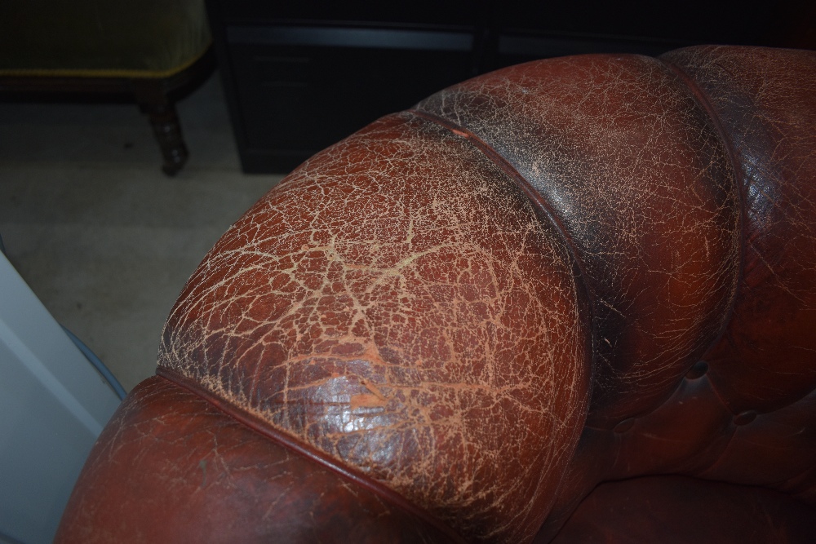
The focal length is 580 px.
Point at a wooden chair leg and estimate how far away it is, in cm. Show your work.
Position in the image: (162, 124)
Endpoints: (146, 81), (179, 170)
Size in the image = sqrt((179 - 146)^2 + (170 - 81)^2) = 95 px
Physical size ≈ 18.0 cm
Distance from the camera = focal length * physical size / size in the image = 580 * 18.0 / 95 = 109.9 cm
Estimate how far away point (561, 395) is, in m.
0.304
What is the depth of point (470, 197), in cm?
31.8
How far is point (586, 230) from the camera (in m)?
0.332
